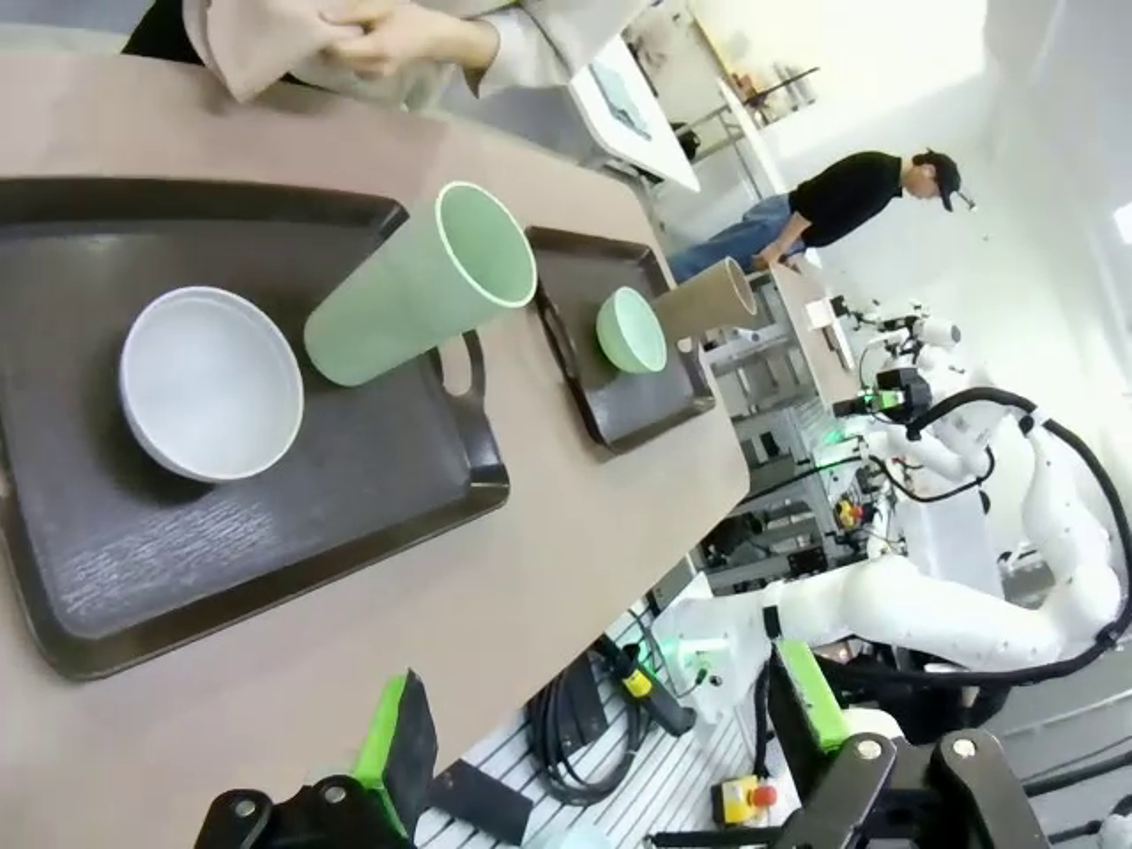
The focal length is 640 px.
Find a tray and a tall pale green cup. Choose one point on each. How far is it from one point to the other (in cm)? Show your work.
Tray: pixel (138, 558), depth: about 30.4 cm
Tall pale green cup: pixel (453, 266), depth: about 35.8 cm
Gap across the image: about 24.1 cm
Depth gap = 35.8 - 30.4 = 5.4 cm
Straight-line distance = sqrt(gap across the image^2 + depth gap^2) = sqrt(24.1^2 + 5.4^2) = 24.7 cm
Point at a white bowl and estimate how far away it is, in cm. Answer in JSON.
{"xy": [209, 381], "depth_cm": 36.6}
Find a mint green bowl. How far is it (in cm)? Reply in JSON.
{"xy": [630, 335], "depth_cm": 86.0}
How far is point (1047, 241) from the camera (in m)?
3.348
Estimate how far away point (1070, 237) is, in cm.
325.3
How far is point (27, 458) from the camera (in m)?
0.260
